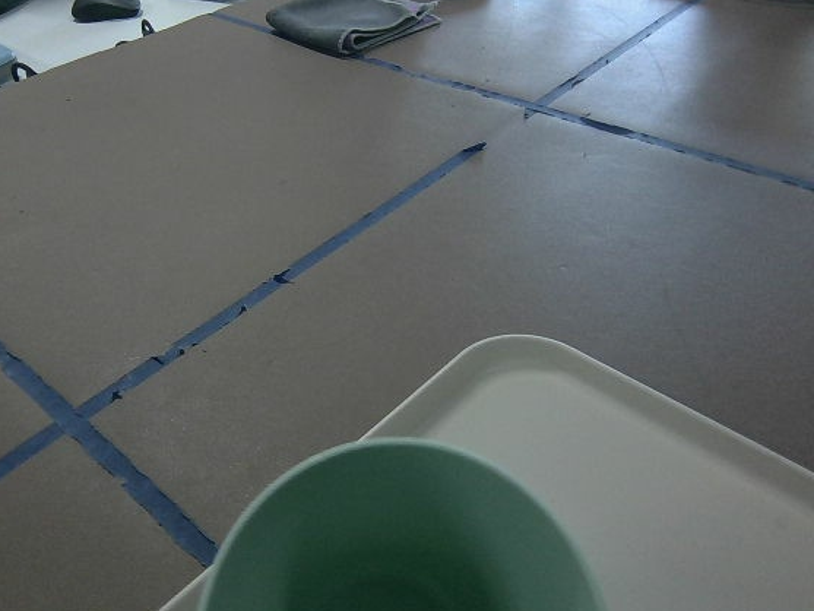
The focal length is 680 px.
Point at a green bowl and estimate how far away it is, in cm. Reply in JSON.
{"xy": [390, 540], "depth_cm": 20.5}
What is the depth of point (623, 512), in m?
0.245
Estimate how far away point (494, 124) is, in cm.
48.9
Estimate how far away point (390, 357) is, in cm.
31.5
